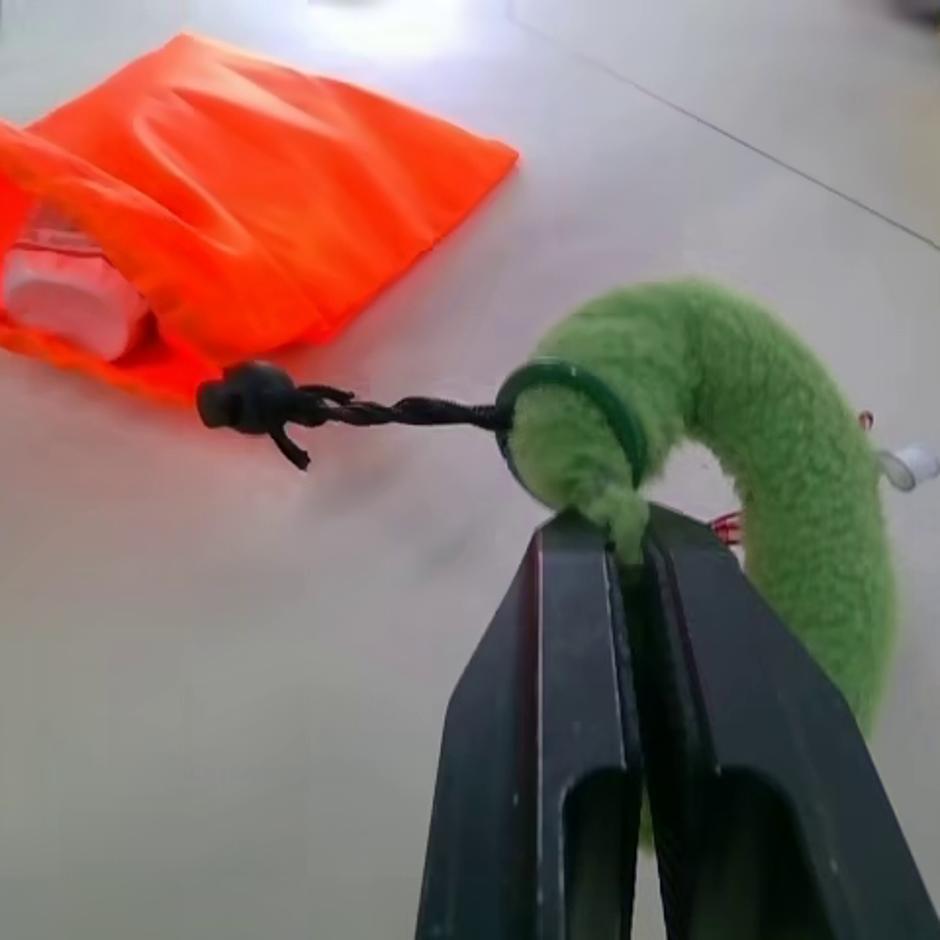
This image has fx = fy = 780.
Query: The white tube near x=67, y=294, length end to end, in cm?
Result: 4.4
